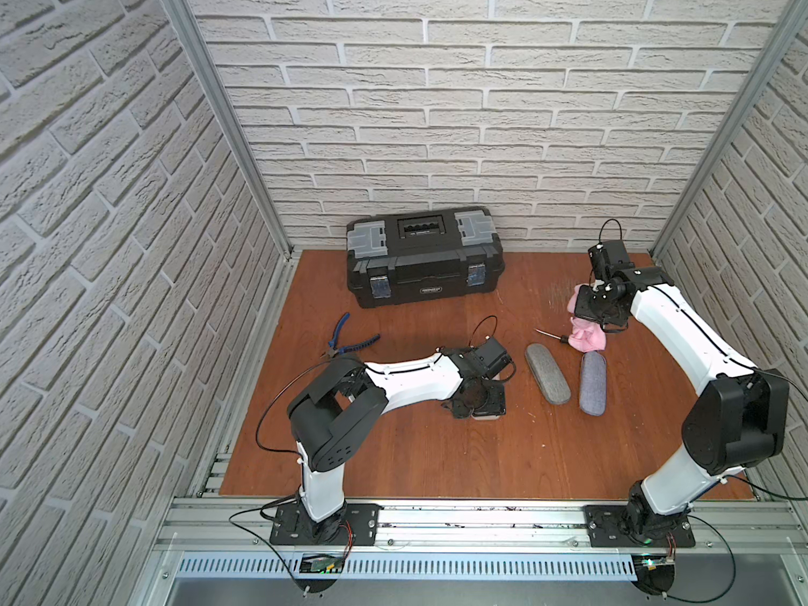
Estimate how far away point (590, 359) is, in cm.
95.1
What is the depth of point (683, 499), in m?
0.590
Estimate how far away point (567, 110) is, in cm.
92.4
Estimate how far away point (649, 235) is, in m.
1.232
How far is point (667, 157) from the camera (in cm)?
102.2
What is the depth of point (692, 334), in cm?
52.6
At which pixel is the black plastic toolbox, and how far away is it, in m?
(421, 256), 0.974 m
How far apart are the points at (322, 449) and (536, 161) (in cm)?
86.3
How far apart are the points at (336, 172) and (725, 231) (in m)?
1.012
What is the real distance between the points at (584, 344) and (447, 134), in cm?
60.5
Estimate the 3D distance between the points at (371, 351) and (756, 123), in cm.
104.5
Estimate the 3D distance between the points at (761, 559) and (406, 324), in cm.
90.4
